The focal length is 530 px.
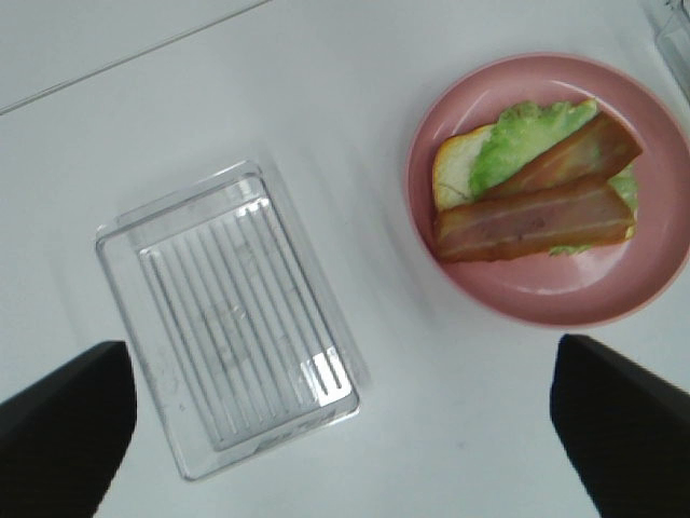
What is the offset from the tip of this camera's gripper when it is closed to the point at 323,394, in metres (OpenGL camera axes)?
(-0.014, -0.090, -0.286)

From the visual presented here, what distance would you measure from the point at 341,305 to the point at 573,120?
0.221 meters

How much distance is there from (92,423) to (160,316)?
1.113 feet

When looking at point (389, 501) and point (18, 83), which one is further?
point (18, 83)

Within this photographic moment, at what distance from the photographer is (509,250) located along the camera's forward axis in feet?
1.247

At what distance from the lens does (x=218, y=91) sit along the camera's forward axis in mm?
447

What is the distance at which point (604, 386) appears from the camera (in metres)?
0.101

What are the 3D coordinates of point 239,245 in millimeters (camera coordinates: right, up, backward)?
(-83, -8, -428)

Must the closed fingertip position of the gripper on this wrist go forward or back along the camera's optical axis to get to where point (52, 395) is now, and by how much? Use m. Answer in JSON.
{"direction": "back", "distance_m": 0.030}

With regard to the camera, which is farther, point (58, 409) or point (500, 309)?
point (500, 309)

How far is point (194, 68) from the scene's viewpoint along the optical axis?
0.452 metres

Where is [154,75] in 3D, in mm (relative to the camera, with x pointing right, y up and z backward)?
(-159, 135, -453)

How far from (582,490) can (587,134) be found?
0.255 m

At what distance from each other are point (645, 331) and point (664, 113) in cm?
15.8

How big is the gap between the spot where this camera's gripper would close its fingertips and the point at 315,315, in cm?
29.7

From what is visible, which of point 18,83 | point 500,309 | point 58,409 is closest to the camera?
point 58,409

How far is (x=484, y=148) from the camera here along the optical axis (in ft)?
1.300

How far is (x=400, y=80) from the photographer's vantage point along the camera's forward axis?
1.429 ft

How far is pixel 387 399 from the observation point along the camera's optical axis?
402mm

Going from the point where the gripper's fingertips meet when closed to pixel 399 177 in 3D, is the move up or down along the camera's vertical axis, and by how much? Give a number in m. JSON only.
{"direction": "up", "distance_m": 0.078}

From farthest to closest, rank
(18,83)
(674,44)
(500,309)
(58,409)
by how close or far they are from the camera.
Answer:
(18,83), (674,44), (500,309), (58,409)

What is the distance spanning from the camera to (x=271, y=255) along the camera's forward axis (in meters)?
0.425

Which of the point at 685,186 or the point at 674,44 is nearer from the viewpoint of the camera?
the point at 685,186

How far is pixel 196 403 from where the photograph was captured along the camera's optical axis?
0.414m

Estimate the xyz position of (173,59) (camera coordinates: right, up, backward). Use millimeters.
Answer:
(-144, 149, -454)

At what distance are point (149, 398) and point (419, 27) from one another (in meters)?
0.368

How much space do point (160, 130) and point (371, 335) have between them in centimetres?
24.3
